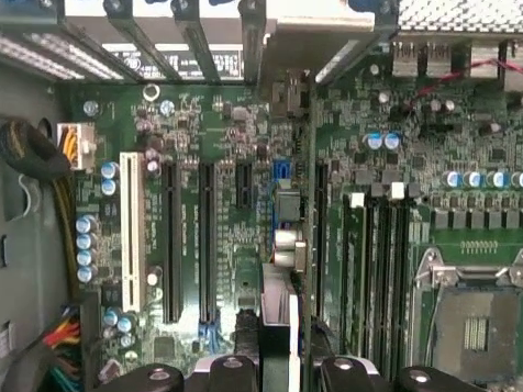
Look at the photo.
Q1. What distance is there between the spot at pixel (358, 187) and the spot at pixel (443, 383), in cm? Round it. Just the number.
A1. 15

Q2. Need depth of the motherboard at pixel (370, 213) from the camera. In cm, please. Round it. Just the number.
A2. 24

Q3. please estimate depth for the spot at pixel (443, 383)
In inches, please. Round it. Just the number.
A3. 4

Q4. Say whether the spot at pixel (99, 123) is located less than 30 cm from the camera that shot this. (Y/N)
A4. Y

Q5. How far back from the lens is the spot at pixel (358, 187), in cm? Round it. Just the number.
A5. 25

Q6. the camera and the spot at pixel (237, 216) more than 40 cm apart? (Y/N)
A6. N

